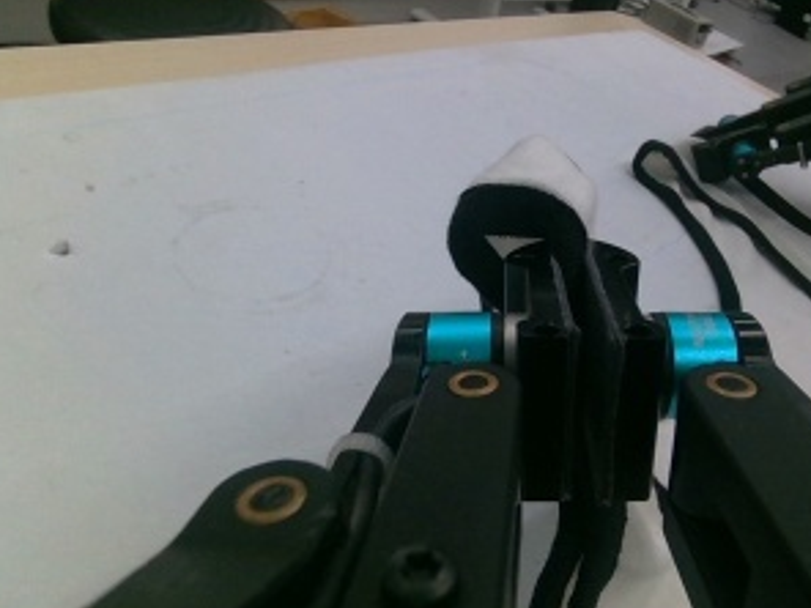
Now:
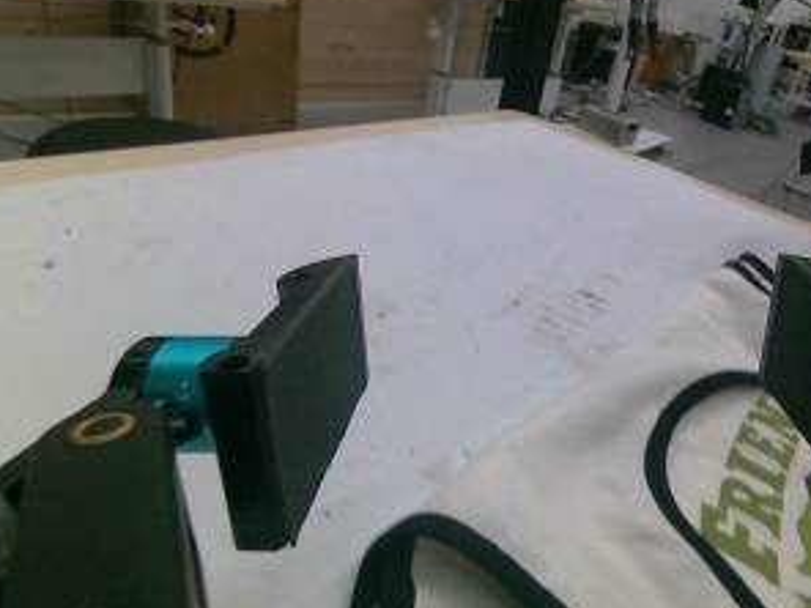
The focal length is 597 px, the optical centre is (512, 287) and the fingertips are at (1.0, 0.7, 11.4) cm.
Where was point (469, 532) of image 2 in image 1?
out of view
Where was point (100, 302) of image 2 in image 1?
[138, 326]
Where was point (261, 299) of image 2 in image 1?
[369, 319]
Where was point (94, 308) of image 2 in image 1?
[130, 336]
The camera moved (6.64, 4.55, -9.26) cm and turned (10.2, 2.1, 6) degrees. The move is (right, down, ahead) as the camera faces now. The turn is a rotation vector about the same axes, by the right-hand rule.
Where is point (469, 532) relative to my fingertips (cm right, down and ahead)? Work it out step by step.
In image 1: out of view, so can't triangulate
Depth by eye ≈ 17.5 cm
Right of the camera = (x - centre x) * depth / focal length = (469 - 512) * 17.5 / 597 = -1.3 cm
Down from the camera = (y - centre y) * depth / focal length = (532 - 287) * 17.5 / 597 = 7.2 cm
Offset = (right, down, depth) - fingertips = (-1.3, 7.2, 17.5) - (1.0, 0.7, 11.4) = (-2.3, 6.5, 6.1) cm
Would the fingertips close on that exact spot? no
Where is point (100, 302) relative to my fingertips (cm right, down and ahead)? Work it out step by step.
In image 1: (138, 326)
Lens distortion: small
Corrected for the turn = (138, 326) rotated by (-10.2, -2.1, -6) degrees = (105, 480)
Shift in y = 480 - 302 = 178 px
Pixels from centre = 480 - 287 = 193 px
Depth = (focal length * move down - pixels from centre * move ahead) / shift = (597 * 4.55 - 193 * (-9.26)) / 178 = (2716.35 - (-1787.18)) / 178 = 4503.53 / 178 = 25.3 cm
Right of the camera ≈ -17.7 cm
Down from the camera ≈ 0.6 cm
Offset = (right, down, depth) - fingertips = (-17.7, 0.6, 25.3) - (1.0, 0.7, 11.4) = (-18.7, -0.1, 13.9) cm
Would the fingertips close on that exact spot? no
